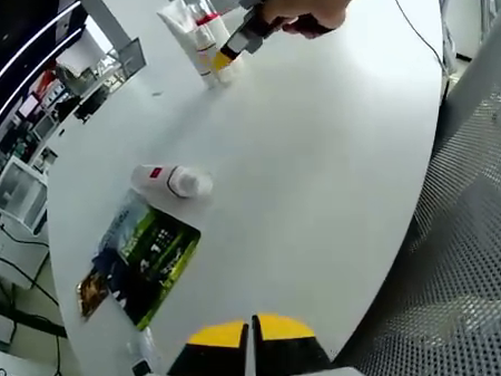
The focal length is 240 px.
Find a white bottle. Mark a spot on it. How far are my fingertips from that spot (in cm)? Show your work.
Where the fingertips would meet: at (242, 299), depth ≈ 12.4 cm
White bottle: at (182, 181), depth ≈ 23.6 cm
Forward = object depth − fingertip depth = 23.6 − 12.4 = 11.2 cm
Right of the fingertips ≈ -6.5 cm
Down from the fingertips ≈ -7.9 cm
Total distance = √(forward² + right² + down²) = √(11.2² + (-6.5)² + (-7.9)²) = 15.2 cm
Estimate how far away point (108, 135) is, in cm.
51.9
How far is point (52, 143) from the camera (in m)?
1.55
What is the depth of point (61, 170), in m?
0.61
